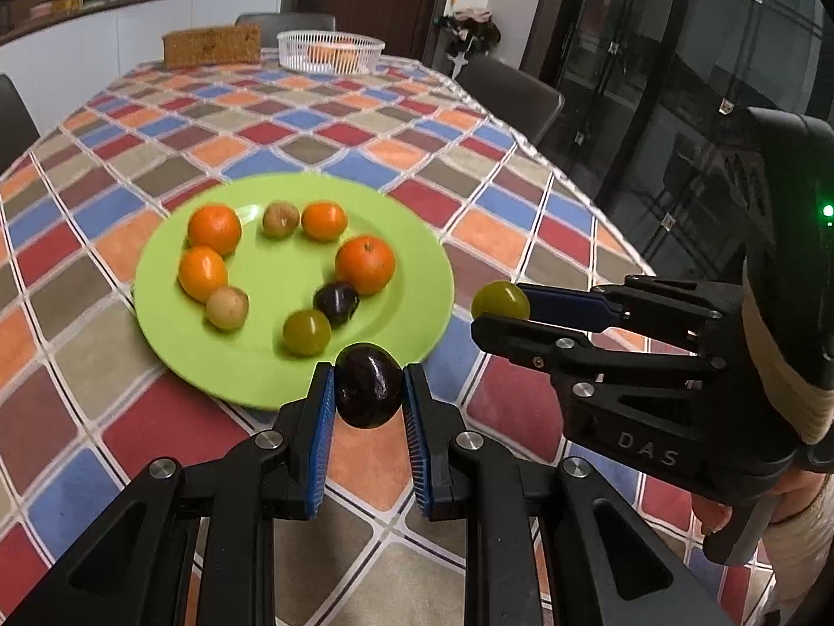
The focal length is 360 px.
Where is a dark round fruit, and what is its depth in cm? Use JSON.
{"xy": [367, 374], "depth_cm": 10.9}
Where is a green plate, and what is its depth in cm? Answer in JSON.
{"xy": [245, 366], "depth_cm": 17.8}
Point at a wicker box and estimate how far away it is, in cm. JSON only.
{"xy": [229, 44], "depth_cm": 67.6}
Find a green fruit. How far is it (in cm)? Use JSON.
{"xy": [499, 298], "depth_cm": 16.1}
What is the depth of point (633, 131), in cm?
101.7
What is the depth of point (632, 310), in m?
0.137
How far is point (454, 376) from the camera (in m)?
0.211
